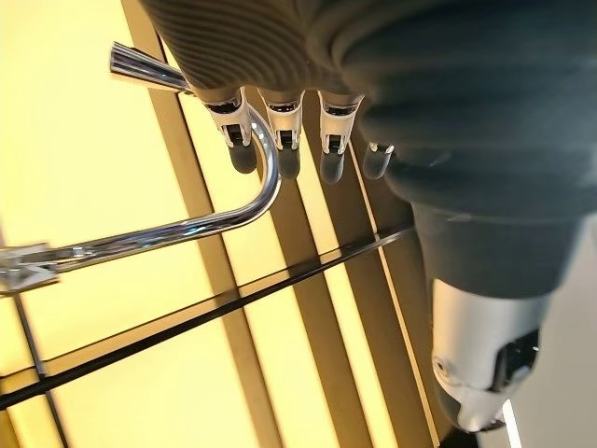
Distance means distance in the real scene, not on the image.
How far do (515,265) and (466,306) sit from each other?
0.01 meters

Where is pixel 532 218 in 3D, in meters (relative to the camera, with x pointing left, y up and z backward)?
(-0.042, 0.004, -0.055)

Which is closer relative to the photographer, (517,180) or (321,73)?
(517,180)

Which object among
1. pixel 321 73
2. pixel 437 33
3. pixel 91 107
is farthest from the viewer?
pixel 91 107

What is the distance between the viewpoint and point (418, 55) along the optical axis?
1.85 inches

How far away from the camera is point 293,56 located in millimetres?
68

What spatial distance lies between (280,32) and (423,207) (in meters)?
0.05

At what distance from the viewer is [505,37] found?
0.139 ft

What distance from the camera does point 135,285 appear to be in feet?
1.93

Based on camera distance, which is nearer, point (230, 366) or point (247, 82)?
point (247, 82)

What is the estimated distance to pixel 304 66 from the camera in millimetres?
71

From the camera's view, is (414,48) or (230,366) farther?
(230,366)

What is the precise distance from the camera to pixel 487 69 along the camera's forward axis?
45 millimetres

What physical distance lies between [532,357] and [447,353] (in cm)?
2.0

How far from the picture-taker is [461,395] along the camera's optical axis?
0.08m

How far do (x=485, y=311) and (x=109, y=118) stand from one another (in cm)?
72.4

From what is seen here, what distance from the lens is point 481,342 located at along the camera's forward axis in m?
0.07

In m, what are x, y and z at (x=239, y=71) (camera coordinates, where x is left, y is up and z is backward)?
(0.017, 0.044, -0.076)

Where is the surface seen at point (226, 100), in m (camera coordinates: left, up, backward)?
(0.028, 0.050, -0.103)

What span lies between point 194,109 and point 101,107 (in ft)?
0.58

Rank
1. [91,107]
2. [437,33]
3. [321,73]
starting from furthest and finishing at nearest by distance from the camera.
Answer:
[91,107], [321,73], [437,33]

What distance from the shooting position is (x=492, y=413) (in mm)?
86

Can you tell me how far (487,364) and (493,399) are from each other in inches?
0.57
